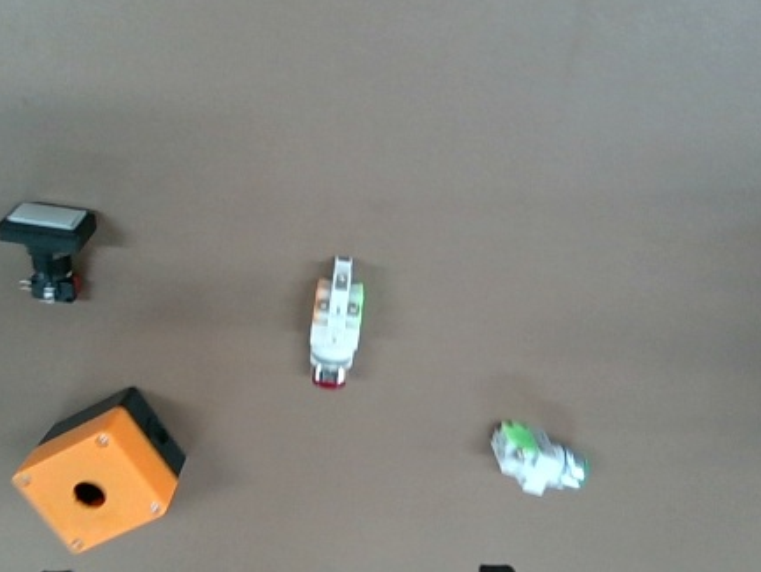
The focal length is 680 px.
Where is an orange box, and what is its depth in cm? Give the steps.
Pixel: (99, 478)
Edge pixels: (44, 517), (163, 430)
Apparent span = √((163 - 44)² + (517 - 430)²) = 147 px
Real span ≈ 9.5 cm
Depth = focal length · real span / apparent span = 680 · 9.5 / 147 = 43.9 cm
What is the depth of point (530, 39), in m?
0.388
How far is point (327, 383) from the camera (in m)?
0.447
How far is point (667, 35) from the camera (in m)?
0.385
